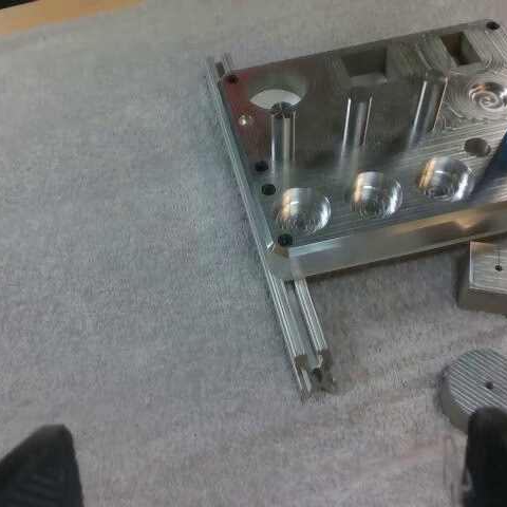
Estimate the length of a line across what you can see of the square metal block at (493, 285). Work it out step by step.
True size: about 4.6 cm
Edge pixels: (489, 312), (500, 247)
Size in pixels = sqrt((500 - 489)^2 + (312 - 247)^2) = 66 px
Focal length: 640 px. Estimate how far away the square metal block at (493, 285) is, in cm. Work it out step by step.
Depth = focal length * true size / size in pixels = 640 * 4.6 / 66 = 44.6 cm
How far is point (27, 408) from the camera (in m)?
0.437
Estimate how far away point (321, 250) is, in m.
0.437
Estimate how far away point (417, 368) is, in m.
0.439
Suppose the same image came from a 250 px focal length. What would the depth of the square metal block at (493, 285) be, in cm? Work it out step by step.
Depth = focal length * true size / size in pixels = 250 * 4.6 / 66 = 17.4 cm
